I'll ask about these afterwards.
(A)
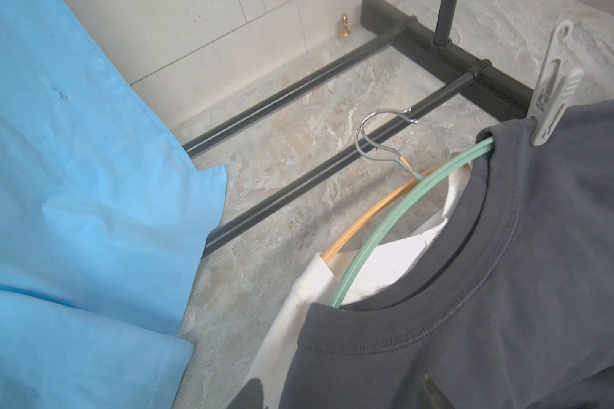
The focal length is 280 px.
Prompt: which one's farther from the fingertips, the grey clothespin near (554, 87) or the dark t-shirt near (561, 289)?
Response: the grey clothespin

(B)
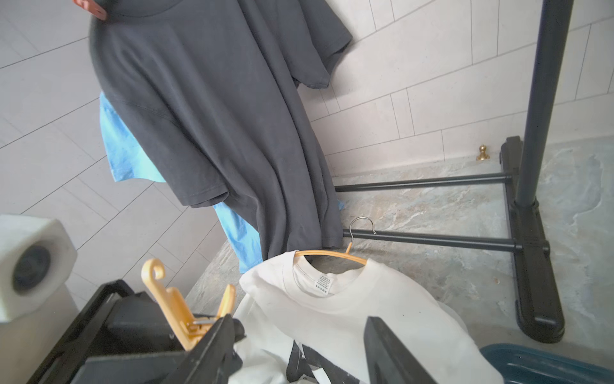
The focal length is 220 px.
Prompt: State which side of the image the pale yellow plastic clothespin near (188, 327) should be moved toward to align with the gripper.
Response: right

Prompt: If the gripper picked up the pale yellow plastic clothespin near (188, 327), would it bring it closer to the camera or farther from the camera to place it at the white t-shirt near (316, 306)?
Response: farther

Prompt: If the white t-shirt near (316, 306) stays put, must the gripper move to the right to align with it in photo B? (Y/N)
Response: Y

